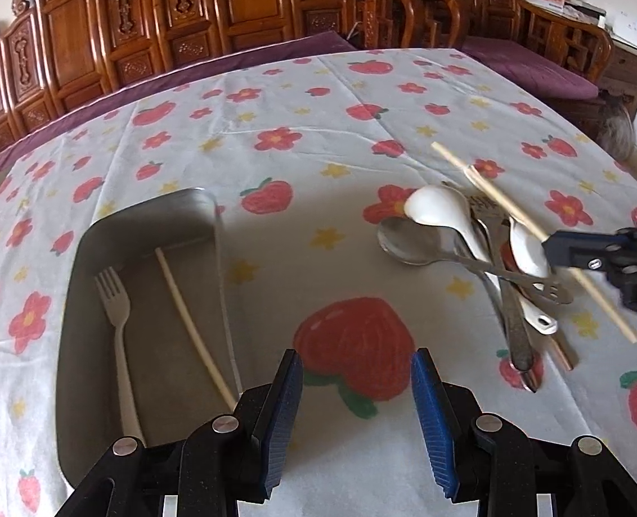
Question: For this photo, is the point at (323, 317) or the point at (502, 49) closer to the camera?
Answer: point at (323, 317)

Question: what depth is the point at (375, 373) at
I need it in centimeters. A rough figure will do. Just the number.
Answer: 20

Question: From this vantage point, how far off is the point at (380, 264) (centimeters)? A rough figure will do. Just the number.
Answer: 26

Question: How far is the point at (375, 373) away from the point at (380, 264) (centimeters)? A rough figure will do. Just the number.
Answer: 9

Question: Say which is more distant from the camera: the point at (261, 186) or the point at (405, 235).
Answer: point at (261, 186)

